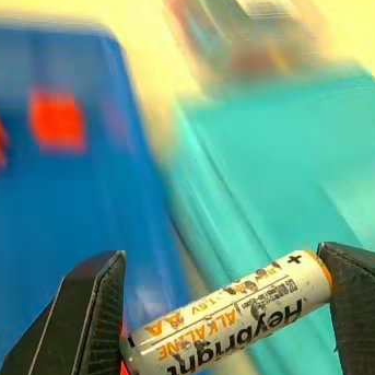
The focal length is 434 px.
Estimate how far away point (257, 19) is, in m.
0.359
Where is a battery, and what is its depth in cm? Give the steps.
Pixel: (226, 323)
Edges: (129, 370), (326, 269)
Apparent span = √((326 − 129)² + (370 − 269)²) = 221 px
Physical span ≈ 4.8 cm
Depth = focal length × physical span / apparent span = 434 × 4.8 / 221 = 9.4 cm
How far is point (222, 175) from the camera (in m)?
0.230
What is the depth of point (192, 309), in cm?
9.2
